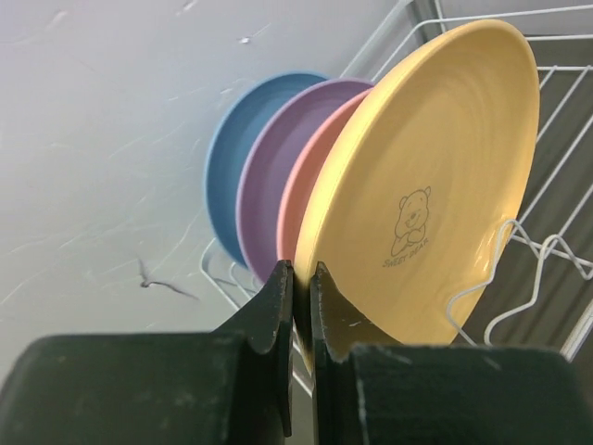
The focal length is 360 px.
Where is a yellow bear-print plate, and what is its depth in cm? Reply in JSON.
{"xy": [424, 173], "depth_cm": 17.1}
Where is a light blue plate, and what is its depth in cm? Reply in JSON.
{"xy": [246, 120], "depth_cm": 32.0}
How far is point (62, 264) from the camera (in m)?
0.33
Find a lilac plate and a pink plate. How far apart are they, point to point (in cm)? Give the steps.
Lilac plate: at (283, 138), depth ≈ 27.8 cm
Pink plate: at (306, 171), depth ≈ 22.3 cm
Gap in the image plane ≈ 3.7 cm
Depth gap = 27.8 - 22.3 = 5.5 cm
Straight-line distance = sqrt(gap in the image plane^2 + depth gap^2) = sqrt(3.7^2 + 5.5^2) = 6.6 cm
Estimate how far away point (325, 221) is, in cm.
11.8
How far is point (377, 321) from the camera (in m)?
0.18
